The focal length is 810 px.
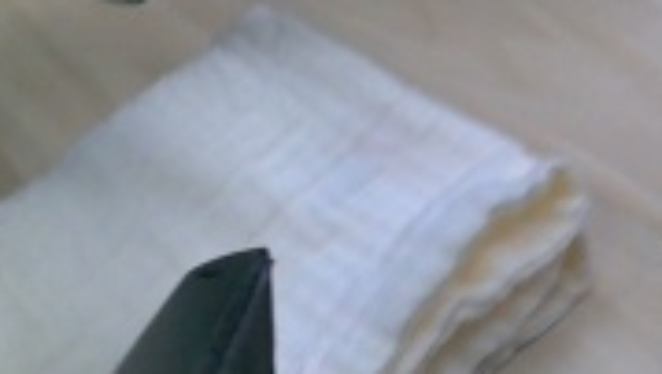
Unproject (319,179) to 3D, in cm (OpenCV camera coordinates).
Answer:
(-0.2, -0.2, 20.3)

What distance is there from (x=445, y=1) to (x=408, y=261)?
0.434ft

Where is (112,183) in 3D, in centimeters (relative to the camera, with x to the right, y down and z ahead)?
(-5.8, -0.1, 22.2)

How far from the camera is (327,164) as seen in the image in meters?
0.205

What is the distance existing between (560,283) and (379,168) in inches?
2.03

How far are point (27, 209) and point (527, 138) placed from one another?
0.139m

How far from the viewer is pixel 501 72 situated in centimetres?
24.5

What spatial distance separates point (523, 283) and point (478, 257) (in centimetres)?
1.7

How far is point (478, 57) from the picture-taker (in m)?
0.252

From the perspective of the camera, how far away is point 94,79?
30.0 cm

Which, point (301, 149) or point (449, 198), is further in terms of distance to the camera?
point (301, 149)

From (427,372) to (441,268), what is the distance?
25 mm

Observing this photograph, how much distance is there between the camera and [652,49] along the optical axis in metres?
0.234

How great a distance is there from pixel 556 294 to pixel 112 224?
11.5cm

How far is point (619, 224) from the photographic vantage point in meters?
0.195

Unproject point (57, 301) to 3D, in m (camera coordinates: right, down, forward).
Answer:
(-0.067, 0.029, 0.204)

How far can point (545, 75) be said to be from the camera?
238mm

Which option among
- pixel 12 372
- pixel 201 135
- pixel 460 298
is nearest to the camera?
pixel 460 298

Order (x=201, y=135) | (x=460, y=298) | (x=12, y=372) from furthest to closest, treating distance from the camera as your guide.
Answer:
(x=201, y=135) > (x=12, y=372) > (x=460, y=298)

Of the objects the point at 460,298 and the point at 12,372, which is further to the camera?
the point at 12,372

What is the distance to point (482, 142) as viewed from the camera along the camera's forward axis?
191 mm

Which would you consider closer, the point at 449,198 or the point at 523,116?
the point at 449,198

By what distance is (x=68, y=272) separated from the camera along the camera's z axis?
8.24 inches
